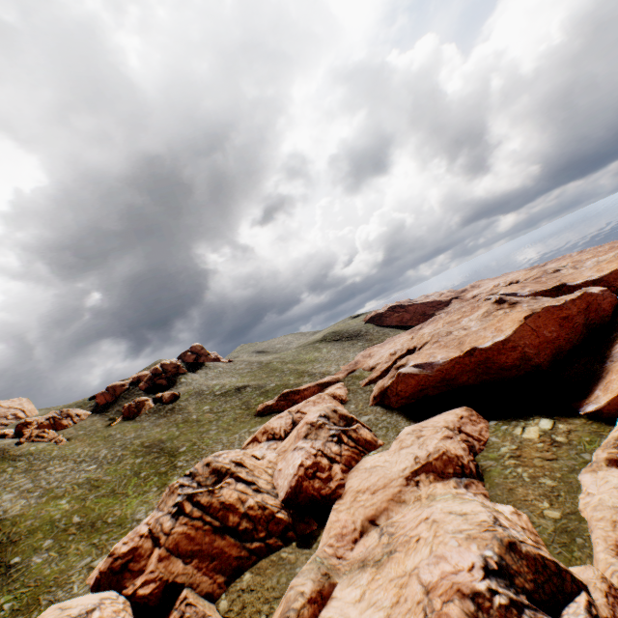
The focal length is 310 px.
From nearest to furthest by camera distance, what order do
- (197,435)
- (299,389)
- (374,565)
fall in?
(374,565), (197,435), (299,389)

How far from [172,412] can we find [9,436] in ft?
107

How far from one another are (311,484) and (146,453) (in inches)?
1347

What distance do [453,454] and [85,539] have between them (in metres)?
41.5

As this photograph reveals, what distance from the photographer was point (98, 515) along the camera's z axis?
1512 inches

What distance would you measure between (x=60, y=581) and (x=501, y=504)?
42.0 metres

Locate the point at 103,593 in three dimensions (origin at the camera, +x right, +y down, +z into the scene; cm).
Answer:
(-1655, 2294, 2492)

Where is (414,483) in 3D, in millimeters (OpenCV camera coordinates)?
(10116, 16675, 29562)

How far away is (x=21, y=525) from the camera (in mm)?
37406

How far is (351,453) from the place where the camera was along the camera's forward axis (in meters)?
36.3

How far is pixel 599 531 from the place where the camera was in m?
21.2

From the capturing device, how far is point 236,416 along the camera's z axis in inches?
2333

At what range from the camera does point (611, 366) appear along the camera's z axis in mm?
37469

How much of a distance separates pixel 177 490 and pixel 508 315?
52.4m

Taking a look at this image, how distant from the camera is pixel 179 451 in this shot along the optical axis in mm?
50062

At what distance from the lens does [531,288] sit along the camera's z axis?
67562 millimetres

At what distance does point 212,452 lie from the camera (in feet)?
157

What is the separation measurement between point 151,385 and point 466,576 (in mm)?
75872

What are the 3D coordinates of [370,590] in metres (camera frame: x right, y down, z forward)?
(4.16, 19.12, 20.98)

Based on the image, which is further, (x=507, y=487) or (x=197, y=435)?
(x=197, y=435)

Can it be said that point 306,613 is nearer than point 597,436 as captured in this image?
Yes

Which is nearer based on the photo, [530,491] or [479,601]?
[479,601]

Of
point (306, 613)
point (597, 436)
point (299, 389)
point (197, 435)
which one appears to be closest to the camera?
point (306, 613)
